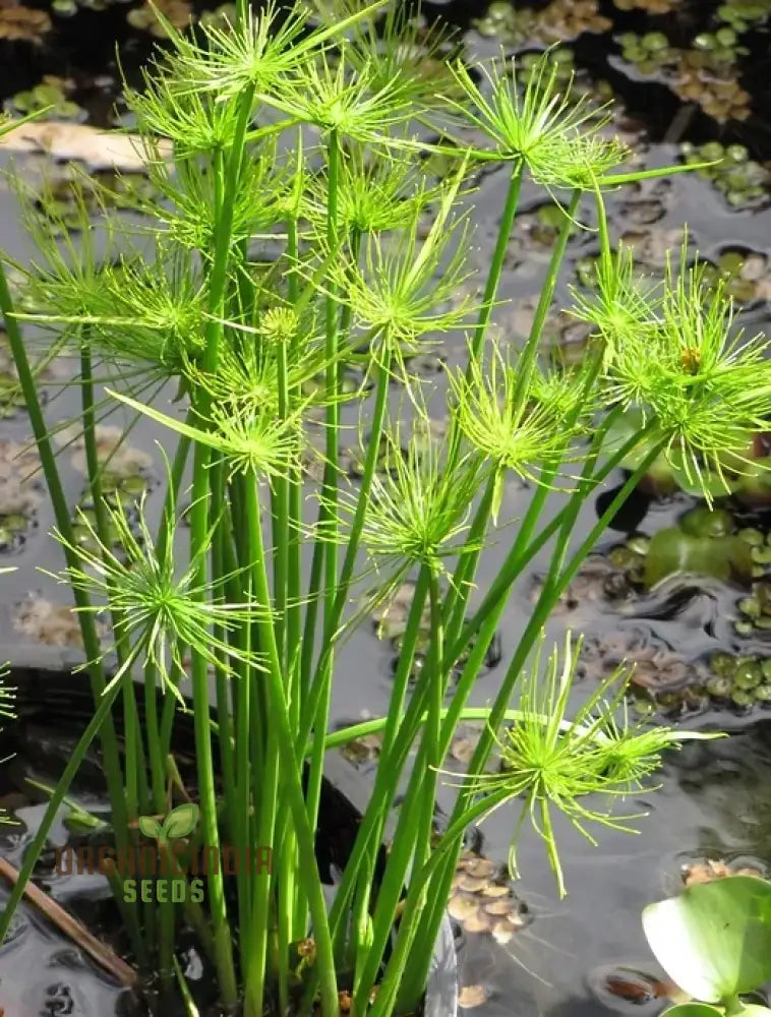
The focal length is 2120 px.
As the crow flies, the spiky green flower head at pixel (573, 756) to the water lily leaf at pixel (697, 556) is 0.519 meters.
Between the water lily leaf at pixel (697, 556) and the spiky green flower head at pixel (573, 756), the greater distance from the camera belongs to the water lily leaf.
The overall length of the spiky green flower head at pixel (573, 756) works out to 0.111 meters.
